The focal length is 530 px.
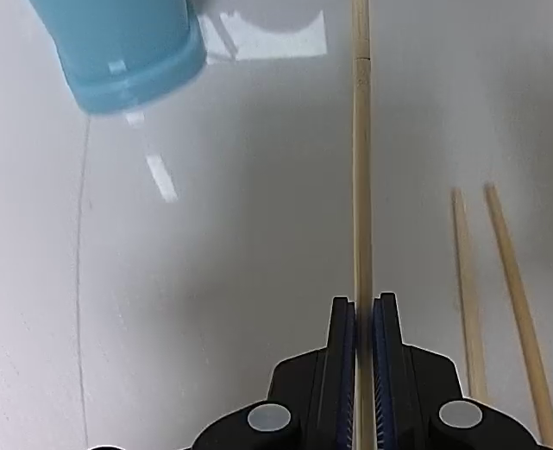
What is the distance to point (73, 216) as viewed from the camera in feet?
0.797

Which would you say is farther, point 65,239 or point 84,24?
point 65,239

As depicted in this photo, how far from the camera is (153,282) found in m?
0.233

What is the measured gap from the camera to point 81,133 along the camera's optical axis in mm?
257

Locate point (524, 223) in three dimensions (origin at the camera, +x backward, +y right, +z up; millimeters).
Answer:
(-239, 120, 0)

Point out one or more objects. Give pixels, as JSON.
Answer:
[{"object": "pale chopstick", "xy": [361, 160]}]

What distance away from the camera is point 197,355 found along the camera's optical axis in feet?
0.729

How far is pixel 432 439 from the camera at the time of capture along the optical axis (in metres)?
0.073

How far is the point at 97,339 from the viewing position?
225 millimetres

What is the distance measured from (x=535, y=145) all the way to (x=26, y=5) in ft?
1.024

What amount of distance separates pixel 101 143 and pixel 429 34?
7.35 inches

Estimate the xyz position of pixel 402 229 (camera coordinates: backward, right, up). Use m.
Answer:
(-0.239, 0.058, -0.002)

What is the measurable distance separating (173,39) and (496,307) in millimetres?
195

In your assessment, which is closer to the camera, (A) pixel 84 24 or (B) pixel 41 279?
(A) pixel 84 24

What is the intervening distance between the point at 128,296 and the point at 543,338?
0.625 ft

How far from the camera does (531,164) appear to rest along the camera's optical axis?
0.249 m

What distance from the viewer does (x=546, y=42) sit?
0.275 m
